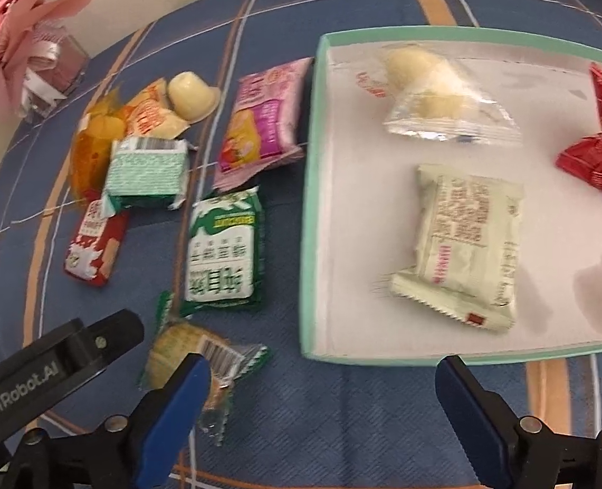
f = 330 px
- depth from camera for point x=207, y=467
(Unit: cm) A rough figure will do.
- about 15cm
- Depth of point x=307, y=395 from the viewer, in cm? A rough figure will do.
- about 15cm
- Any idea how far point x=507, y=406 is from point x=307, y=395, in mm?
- about 107mm
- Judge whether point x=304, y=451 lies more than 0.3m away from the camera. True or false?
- false
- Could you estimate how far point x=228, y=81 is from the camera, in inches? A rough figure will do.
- about 11in
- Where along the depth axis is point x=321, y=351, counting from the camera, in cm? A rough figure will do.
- about 15cm
